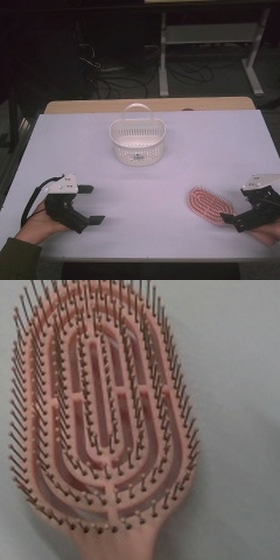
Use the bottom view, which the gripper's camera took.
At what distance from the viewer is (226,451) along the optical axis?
0.483ft

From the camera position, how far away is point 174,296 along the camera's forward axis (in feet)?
0.594

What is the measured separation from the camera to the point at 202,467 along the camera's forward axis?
0.145 metres

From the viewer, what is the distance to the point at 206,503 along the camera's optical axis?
0.138 m

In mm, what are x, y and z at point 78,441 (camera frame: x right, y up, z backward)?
(-24, -8, -136)

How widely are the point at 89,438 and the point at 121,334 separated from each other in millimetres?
52

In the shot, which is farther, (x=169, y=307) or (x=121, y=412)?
(x=169, y=307)

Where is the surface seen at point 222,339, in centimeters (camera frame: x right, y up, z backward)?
(3.9, 3.9, -17.0)

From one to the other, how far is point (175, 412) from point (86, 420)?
0.122 feet

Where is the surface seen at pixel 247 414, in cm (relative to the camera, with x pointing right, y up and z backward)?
(4.6, 0.2, -15.4)

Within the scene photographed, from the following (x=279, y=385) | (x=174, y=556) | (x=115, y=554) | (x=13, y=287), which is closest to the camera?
(x=115, y=554)

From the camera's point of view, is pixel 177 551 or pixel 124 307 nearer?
pixel 177 551

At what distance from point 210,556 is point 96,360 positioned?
9.3 cm

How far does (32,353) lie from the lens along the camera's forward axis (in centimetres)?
15.8

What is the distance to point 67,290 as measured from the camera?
164mm

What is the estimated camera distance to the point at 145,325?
0.525 feet

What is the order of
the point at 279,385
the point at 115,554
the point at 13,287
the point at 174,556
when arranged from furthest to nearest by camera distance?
the point at 13,287 > the point at 279,385 > the point at 174,556 > the point at 115,554

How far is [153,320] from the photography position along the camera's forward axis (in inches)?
6.41

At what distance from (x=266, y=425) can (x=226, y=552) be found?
56 mm

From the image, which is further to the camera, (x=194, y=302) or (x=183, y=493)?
(x=194, y=302)

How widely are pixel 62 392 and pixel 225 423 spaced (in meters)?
0.071

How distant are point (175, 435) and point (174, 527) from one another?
3.6cm

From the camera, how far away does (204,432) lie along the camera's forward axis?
0.494ft
